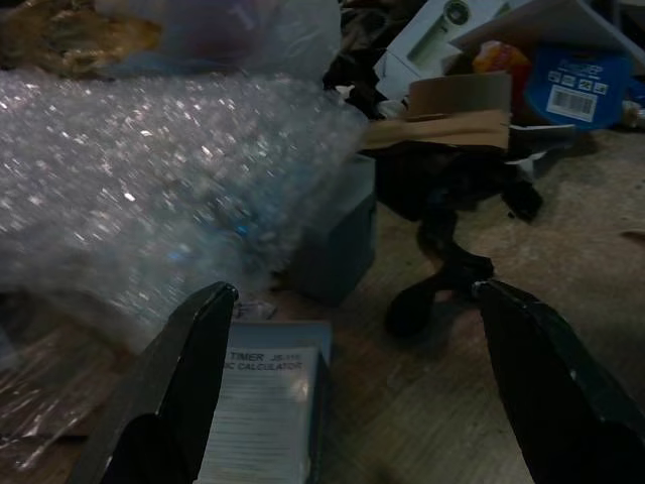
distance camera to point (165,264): 12 centimeters
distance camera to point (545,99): 33 centimeters
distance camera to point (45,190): 13 centimeters
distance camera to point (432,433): 16 centimeters
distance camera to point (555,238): 25 centimeters
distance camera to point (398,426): 16 centimeters
